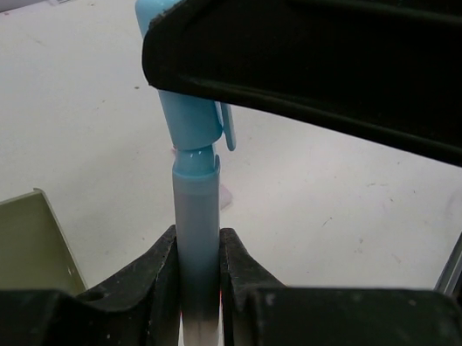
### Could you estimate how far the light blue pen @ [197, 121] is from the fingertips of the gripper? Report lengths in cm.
6.8 cm.

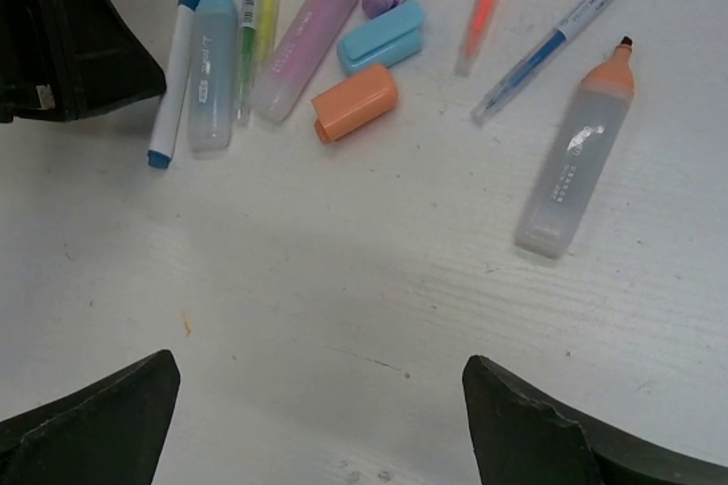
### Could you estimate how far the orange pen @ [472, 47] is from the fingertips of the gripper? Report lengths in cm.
19.4 cm.

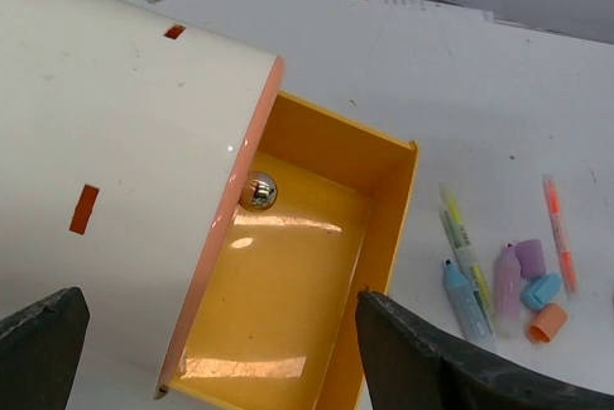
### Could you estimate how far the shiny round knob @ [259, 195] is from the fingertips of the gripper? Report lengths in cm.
12.9 cm.

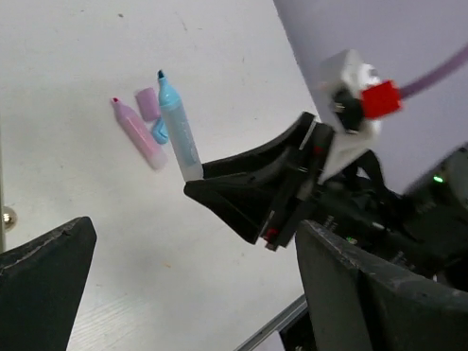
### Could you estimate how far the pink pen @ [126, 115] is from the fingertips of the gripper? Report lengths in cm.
34.3 cm.

